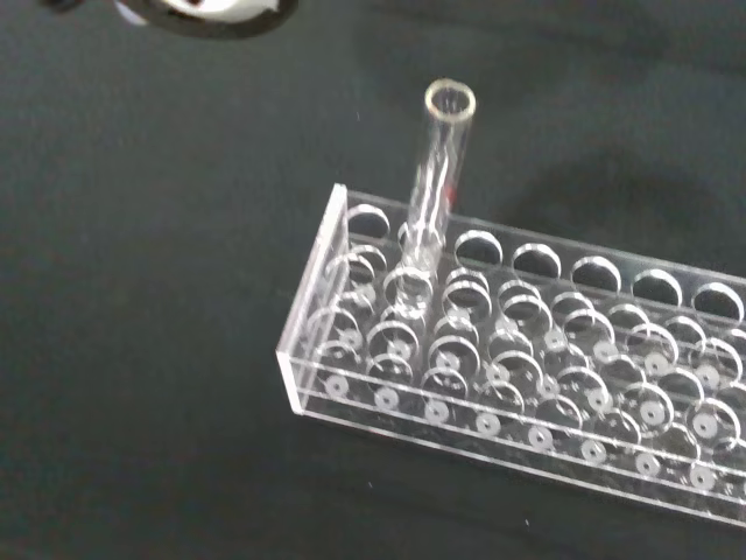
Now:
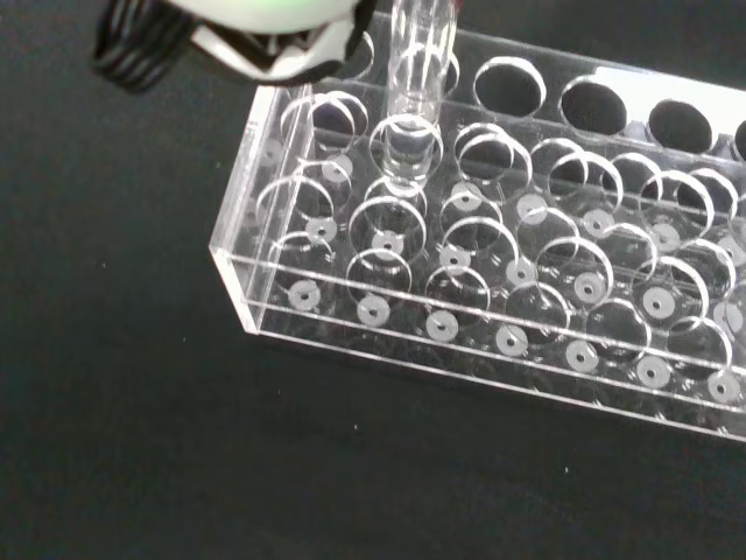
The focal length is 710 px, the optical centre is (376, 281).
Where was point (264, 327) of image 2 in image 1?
[307, 408]
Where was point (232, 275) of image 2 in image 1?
[289, 371]
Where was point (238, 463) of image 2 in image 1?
[285, 508]
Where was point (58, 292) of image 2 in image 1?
[164, 381]
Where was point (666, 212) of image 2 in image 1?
[603, 331]
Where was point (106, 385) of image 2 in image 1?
[195, 448]
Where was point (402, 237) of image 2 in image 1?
[409, 347]
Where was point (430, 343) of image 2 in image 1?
[428, 424]
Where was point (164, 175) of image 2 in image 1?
[241, 298]
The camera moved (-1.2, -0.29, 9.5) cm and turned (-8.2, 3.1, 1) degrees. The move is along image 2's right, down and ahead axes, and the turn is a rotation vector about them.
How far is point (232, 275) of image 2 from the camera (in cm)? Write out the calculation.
Match in image 1: (289, 371)
Lens distortion: small
With the camera's turn undone = (289, 371) rotated by (8.2, -3.1, -1) degrees = (251, 271)
Parallax in x = 251 - 232 = 19 px
Pixels from centre = 251 - 376 = -125 px
Depth = (focal length * move right - pixels from centre * move ahead) / parallax = (710 * (-1.2) - (-125) * 9.5) / 19 = (-852 - (-1187.5)) / 19 = 335.5 / 19 = 17.7 cm
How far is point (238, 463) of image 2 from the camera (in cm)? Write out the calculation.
Match in image 1: (285, 508)
Lens distortion: small
With the camera's turn undone = (285, 508) rotated by (8.2, -3.1, -1) degrees = (252, 403)
Parallax in y = 403 - 463 = -60 px
Pixels from centre = 403 - 281 = 122 px
Depth = (focal length * move down - pixels from centre * move ahead) / parallax = (710 * (-0.29) - 122 * 9.5) / (-60) = (-205.9 - 1159) / (-60) = -1364.9 / (-60) = 22.7 cm
